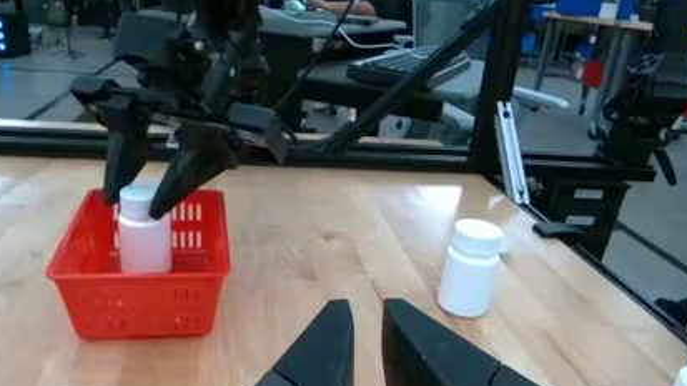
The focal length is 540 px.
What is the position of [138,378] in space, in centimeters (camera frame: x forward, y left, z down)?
(32.2, 12.7, 11.6)

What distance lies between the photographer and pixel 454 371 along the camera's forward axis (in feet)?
0.24

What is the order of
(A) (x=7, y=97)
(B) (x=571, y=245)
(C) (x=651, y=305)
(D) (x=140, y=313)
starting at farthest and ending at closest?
(A) (x=7, y=97)
(B) (x=571, y=245)
(C) (x=651, y=305)
(D) (x=140, y=313)

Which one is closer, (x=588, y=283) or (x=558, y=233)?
(x=588, y=283)

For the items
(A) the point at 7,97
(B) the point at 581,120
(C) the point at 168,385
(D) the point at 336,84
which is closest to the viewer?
(C) the point at 168,385

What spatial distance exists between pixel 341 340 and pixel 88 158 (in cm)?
69.5

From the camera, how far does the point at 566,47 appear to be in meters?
4.81

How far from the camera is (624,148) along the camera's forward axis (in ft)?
2.74

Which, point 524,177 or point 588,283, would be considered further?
point 524,177

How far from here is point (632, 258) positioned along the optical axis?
2.44 m

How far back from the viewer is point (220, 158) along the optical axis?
0.42 m

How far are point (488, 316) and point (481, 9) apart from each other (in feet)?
1.45

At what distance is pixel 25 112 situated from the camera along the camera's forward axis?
3.32 m

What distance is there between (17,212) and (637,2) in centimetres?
472.3

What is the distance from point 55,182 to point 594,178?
29.01 inches

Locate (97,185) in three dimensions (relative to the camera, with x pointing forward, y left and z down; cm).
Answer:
(60.8, 28.5, -0.8)

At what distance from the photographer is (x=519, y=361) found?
38.2 centimetres

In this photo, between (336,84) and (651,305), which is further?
(336,84)

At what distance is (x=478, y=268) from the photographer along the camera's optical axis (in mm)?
413

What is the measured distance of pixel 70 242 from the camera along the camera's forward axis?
363mm

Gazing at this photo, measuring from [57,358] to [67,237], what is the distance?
83mm

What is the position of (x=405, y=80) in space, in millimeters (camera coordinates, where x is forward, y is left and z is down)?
(732, -80, -148)

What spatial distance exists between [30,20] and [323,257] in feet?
16.55
